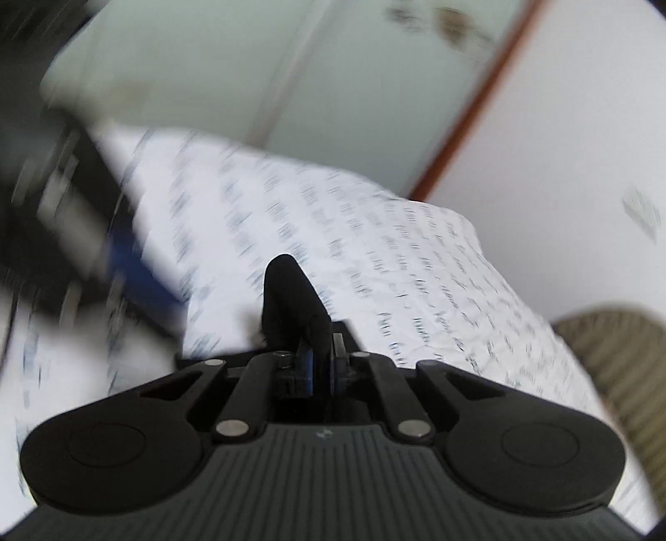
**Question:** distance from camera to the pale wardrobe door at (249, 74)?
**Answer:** around 673 millimetres

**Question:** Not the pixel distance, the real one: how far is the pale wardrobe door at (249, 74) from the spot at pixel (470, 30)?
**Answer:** around 853 millimetres

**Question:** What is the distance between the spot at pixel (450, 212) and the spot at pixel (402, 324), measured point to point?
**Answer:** around 483 millimetres

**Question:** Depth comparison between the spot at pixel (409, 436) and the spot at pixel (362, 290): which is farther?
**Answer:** the spot at pixel (362, 290)

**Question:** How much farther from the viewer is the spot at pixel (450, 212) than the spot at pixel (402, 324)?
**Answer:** around 374 millimetres

